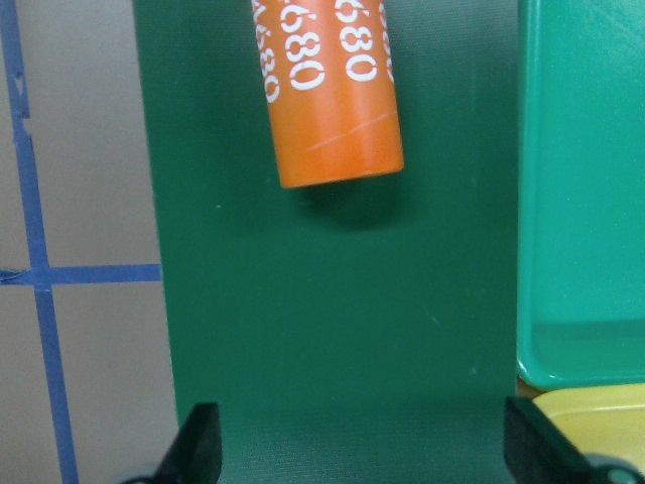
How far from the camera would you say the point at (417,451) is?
20.9 cm
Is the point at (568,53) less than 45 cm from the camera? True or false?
true
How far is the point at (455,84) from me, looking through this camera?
18.6 cm
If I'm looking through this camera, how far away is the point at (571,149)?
25.8 cm
